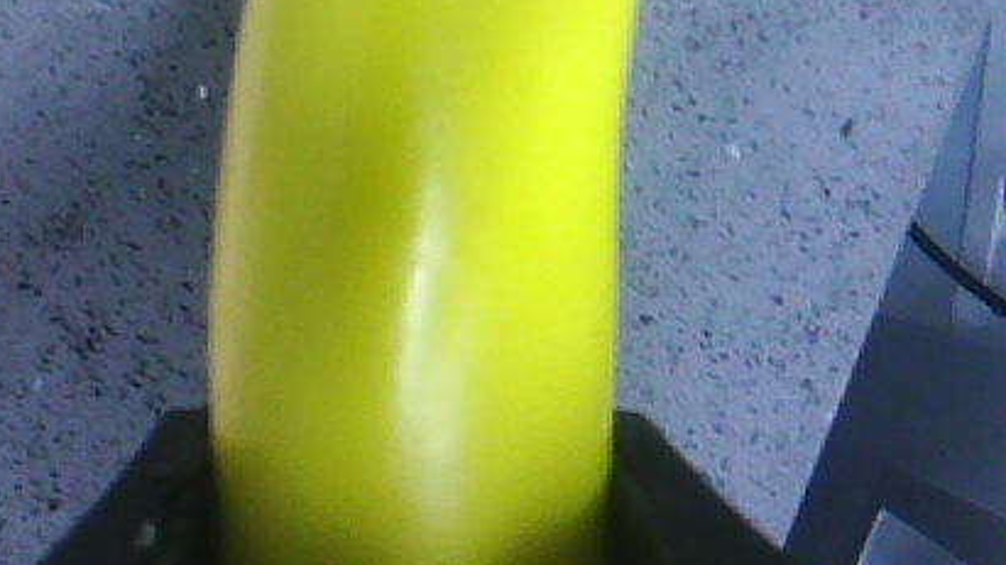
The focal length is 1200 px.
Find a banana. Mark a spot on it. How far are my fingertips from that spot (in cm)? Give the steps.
Where the fingertips would meet: at (398, 557), depth ~ 11.6 cm
Banana: at (414, 265), depth ~ 9.6 cm
Forward = object depth - fingertip depth = 9.6 - 11.6 = -2.0 cm
Right of the fingertips ~ 0.1 cm
Down from the fingertips ~ -2.9 cm
Total distance = sqrt(forward**2 + right**2 + down**2) = sqrt((-2.0)**2 + 0.1**2 + (-2.9)**2) = 3.5 cm
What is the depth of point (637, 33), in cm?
25.6
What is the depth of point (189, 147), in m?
0.241
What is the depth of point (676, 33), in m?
0.257
